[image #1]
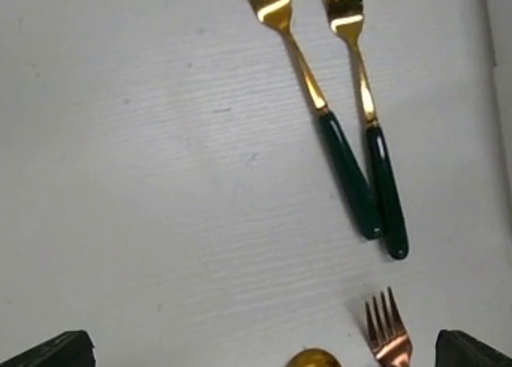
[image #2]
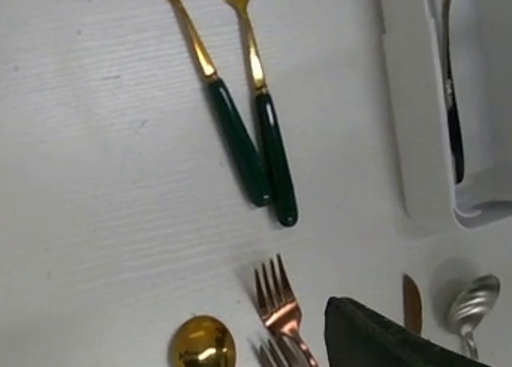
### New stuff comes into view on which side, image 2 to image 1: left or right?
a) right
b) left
b) left

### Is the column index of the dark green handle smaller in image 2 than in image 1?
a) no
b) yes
b) yes

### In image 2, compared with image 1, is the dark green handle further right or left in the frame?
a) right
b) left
b) left

